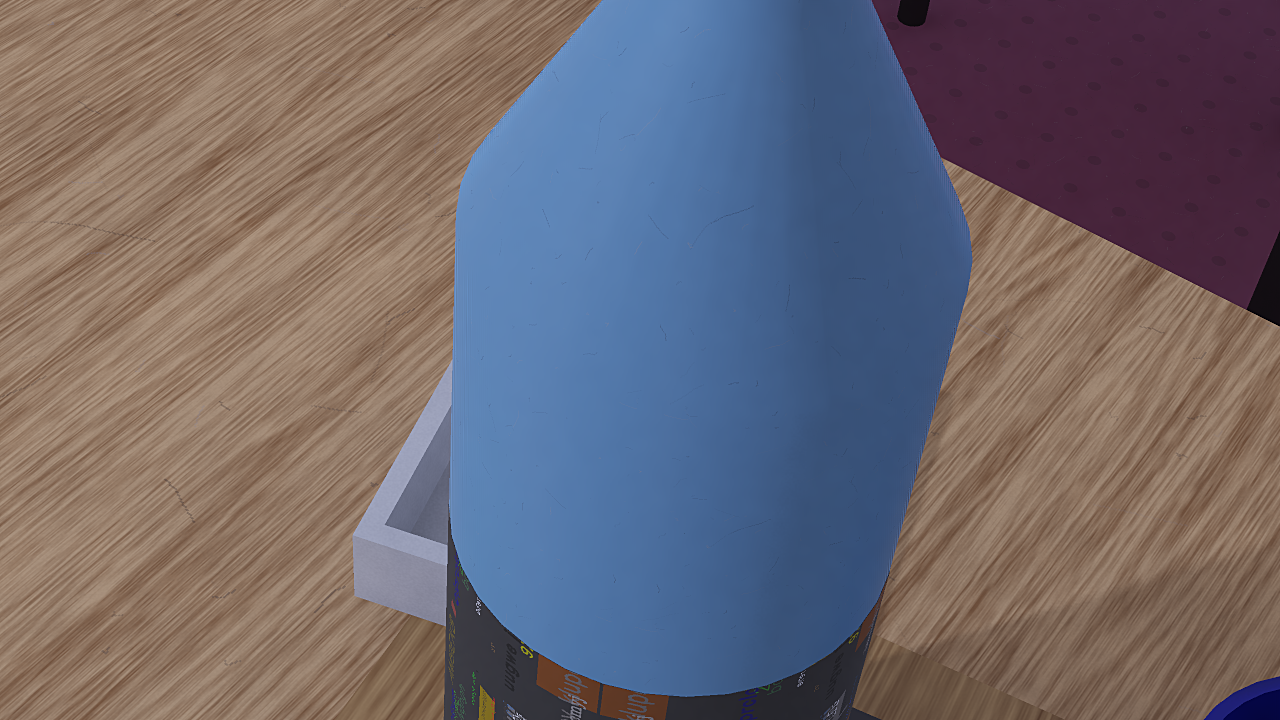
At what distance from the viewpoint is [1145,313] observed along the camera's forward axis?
0.681 m

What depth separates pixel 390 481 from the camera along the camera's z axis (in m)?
0.570

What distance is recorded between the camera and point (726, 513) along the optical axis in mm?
338

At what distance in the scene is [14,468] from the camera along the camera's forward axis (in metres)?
0.597

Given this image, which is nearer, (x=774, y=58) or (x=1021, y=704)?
(x=774, y=58)

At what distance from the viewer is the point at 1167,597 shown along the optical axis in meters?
0.600

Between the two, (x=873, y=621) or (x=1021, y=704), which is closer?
(x=873, y=621)

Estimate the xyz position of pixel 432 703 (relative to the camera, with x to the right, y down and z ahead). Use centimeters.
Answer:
(-5.6, 9.2, 55.4)

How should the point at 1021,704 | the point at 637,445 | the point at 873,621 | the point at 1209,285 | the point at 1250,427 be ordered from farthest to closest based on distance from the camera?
the point at 1209,285 > the point at 1250,427 > the point at 1021,704 > the point at 873,621 > the point at 637,445

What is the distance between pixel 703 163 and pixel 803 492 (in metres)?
0.062

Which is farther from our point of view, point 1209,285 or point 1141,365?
point 1209,285

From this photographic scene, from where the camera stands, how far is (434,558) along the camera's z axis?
553 millimetres

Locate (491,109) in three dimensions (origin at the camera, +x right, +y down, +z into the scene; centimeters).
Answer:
(-5.2, -8.8, 72.4)

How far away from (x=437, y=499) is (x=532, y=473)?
0.255 meters

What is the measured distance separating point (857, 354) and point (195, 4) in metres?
0.487

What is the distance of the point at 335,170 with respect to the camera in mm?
696

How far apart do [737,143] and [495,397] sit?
6.7 centimetres

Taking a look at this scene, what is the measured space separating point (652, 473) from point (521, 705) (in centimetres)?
8.4

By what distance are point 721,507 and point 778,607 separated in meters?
0.033

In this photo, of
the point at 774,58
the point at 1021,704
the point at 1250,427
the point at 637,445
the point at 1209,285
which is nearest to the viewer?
the point at 774,58

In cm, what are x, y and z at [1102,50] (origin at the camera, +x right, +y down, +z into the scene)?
(44.9, -30.0, 200.0)

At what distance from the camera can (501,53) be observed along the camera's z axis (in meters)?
0.746

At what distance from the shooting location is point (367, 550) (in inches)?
22.00
